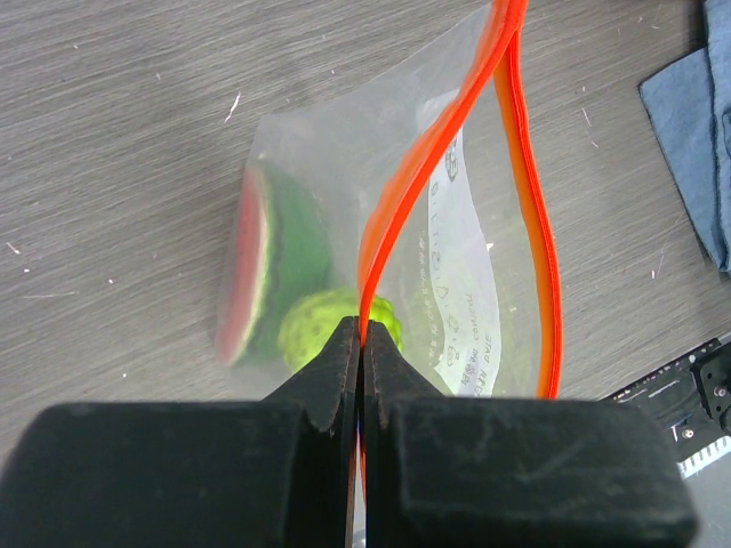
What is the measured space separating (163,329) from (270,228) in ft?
0.370

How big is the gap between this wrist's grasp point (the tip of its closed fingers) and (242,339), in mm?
233

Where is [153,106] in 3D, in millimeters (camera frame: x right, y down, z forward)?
(-156, -125, 327)

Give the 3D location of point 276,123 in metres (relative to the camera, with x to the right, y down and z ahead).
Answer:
(-0.069, -0.118, 0.348)

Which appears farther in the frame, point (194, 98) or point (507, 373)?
point (507, 373)

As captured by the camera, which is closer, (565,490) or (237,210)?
(565,490)

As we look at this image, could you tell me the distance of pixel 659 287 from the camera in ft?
1.465

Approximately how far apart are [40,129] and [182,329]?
172mm

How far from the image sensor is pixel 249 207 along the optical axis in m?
0.349

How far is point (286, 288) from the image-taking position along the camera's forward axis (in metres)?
0.361

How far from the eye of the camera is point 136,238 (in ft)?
1.095

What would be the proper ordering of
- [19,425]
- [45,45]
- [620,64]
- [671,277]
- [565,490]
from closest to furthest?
[565,490] → [45,45] → [19,425] → [620,64] → [671,277]

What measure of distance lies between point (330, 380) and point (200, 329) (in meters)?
0.288

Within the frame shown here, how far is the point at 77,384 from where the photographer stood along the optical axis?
334 millimetres

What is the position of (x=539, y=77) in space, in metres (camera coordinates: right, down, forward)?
(0.154, -0.176, 0.394)

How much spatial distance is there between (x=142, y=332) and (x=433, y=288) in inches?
9.26

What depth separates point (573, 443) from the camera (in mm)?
33

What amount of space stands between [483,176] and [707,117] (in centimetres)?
23.2

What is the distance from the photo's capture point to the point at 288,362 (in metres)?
0.360

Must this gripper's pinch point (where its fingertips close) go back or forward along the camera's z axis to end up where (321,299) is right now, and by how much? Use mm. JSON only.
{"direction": "forward", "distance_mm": 206}

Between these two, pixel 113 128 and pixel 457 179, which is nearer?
pixel 113 128

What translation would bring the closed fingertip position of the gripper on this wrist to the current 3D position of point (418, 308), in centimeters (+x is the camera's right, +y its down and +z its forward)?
(4.7, 1.1, 23.7)

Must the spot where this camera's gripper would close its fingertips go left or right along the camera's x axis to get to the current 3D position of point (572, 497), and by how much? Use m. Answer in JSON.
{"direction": "right", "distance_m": 0.016}

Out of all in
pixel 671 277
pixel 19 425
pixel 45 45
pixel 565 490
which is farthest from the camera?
pixel 671 277

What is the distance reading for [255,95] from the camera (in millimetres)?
342

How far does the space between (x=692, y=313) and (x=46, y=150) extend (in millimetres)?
597

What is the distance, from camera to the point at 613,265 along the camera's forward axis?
16.99 inches
